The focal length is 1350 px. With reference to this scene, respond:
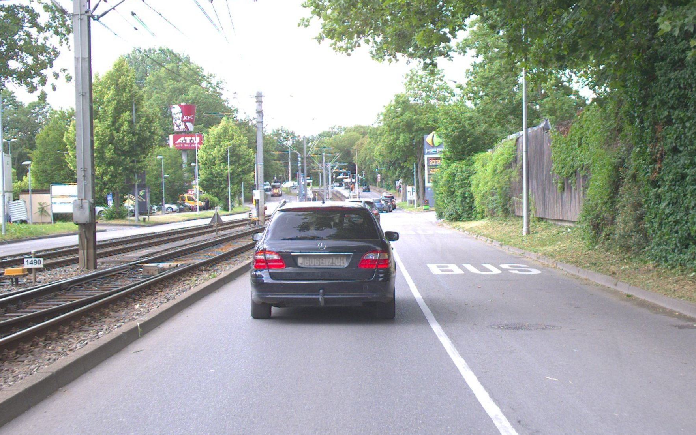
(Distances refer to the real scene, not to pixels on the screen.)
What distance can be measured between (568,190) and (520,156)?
1104 cm

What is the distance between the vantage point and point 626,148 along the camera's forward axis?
1204 inches

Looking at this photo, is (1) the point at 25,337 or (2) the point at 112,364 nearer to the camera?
(2) the point at 112,364

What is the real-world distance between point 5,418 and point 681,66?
15.8m

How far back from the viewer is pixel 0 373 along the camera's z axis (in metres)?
11.8

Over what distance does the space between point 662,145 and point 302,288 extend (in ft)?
35.8

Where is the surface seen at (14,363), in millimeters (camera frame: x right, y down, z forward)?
(-3067, 1332, 12460)

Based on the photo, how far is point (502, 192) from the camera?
57.3 m

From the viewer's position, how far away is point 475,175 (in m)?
69.4

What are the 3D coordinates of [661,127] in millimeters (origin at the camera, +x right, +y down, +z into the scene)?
(5548, -1578, 23885)

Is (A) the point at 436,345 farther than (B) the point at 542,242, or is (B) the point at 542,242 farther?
(B) the point at 542,242

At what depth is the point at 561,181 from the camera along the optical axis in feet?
142

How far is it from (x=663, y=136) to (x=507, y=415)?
1513 centimetres

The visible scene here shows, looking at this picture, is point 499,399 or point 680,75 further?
point 680,75

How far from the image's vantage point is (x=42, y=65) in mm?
55159

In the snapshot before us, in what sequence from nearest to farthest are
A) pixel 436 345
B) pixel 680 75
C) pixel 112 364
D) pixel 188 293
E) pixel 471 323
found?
pixel 112 364
pixel 436 345
pixel 471 323
pixel 188 293
pixel 680 75

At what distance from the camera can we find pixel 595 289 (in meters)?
22.8

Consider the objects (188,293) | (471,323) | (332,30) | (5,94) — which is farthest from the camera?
(5,94)

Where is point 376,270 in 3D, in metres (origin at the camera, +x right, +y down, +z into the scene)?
(0.32, 0.60, 15.43)

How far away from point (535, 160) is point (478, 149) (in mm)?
21635

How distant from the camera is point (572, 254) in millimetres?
30837

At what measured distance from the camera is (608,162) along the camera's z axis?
3025 centimetres

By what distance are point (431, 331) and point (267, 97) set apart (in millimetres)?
60951
